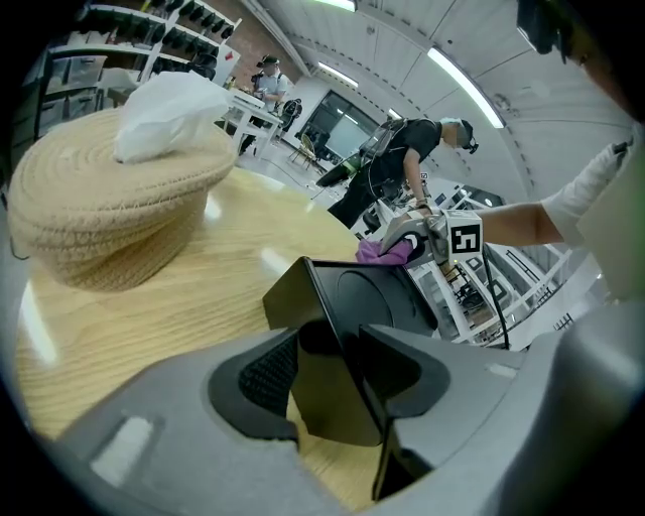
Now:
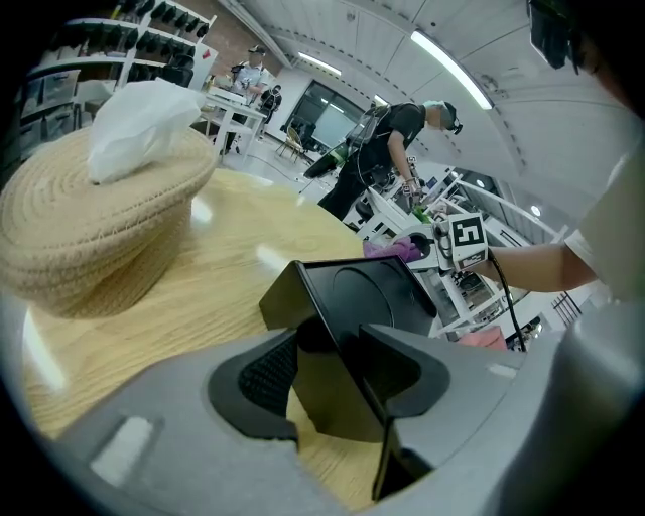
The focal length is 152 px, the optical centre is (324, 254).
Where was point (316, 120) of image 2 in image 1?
[331, 130]
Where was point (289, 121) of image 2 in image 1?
[304, 129]
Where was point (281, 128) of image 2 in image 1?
[296, 135]
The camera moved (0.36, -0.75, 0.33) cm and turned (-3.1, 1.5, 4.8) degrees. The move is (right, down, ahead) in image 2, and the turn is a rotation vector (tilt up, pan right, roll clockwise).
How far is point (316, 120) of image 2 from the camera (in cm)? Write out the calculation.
Match in image 1: (331, 130)
Lens distortion: too large to triangulate
Depth by eye: about 436.5 cm
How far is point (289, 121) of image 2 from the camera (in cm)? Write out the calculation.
Match in image 1: (304, 129)
Lens distortion: too large to triangulate
Depth by eye: about 435.6 cm
